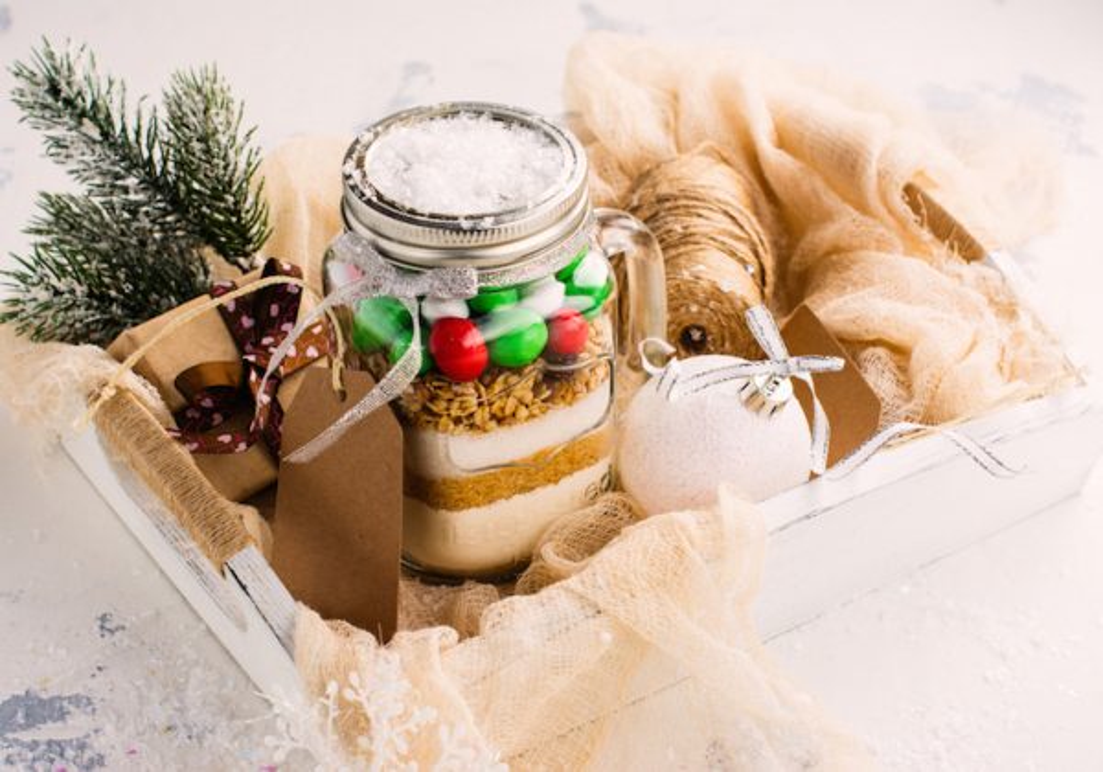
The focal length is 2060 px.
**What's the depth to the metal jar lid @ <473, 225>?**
58.2 cm

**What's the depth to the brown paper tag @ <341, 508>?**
62.7 cm

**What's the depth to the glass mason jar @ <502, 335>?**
60.0 cm

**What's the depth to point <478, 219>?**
58.3 cm

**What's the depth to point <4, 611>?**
68.4 cm

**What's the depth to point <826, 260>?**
77.4 cm

